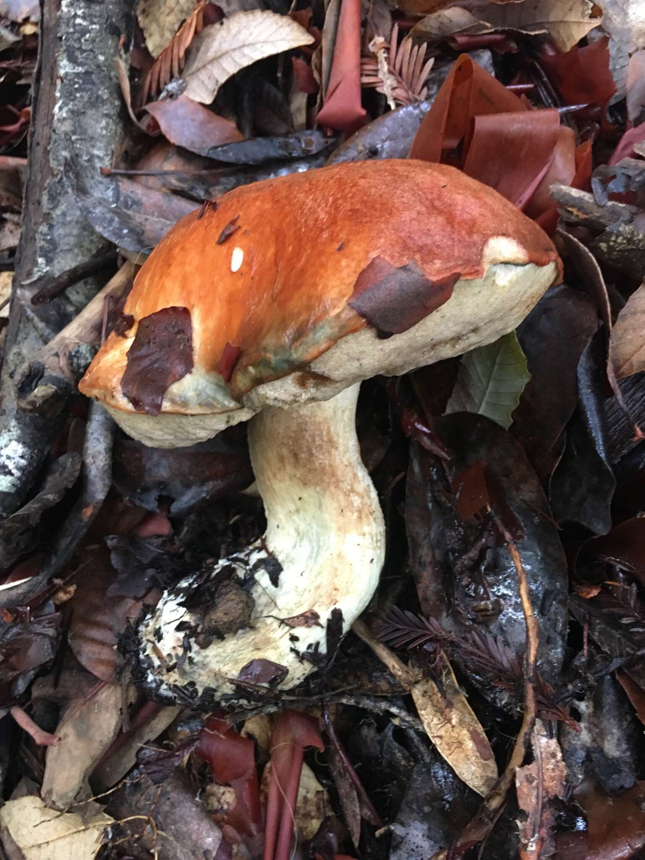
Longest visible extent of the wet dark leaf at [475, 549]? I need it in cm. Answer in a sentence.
The physical length of the wet dark leaf at [475, 549] comes to roughly 11.2 centimeters.
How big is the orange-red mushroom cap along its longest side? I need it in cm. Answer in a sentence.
The actual length of the orange-red mushroom cap is close to 13.8 centimeters.
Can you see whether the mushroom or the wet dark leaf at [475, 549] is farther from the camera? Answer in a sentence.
Out of the mushroom and the wet dark leaf at [475, 549], the one further from the camera is the wet dark leaf.
